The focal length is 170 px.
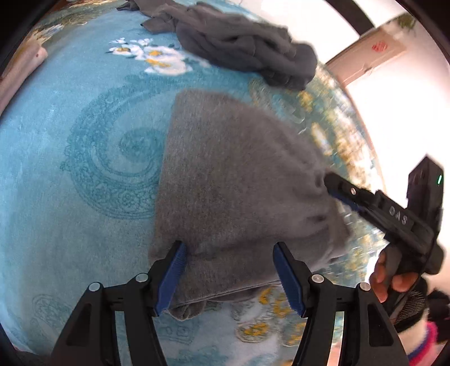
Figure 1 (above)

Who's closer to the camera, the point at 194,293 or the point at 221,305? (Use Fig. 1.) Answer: The point at 194,293 is closer to the camera.
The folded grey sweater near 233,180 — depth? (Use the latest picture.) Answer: 0.145 metres or so.
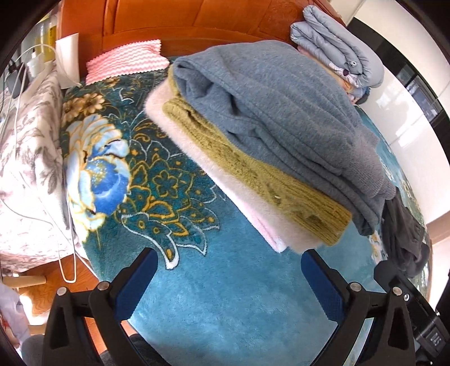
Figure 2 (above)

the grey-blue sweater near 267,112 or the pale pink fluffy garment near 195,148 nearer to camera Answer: The grey-blue sweater is the nearer one.
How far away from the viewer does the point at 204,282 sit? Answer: Around 0.186 metres.
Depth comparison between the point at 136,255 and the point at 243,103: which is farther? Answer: The farther one is the point at 136,255.
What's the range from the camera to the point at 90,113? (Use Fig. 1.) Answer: It's about 0.130 metres away.
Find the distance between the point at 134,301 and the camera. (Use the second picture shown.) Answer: About 0.068 metres.
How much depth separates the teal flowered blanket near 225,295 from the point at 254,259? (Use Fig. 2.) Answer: Something like 0.031 metres.
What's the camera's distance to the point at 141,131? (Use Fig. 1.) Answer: Looks like 0.155 metres.
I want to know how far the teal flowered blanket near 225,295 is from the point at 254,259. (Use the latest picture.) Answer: They're about 0.062 metres apart.
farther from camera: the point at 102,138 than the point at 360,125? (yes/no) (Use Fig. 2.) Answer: Yes.
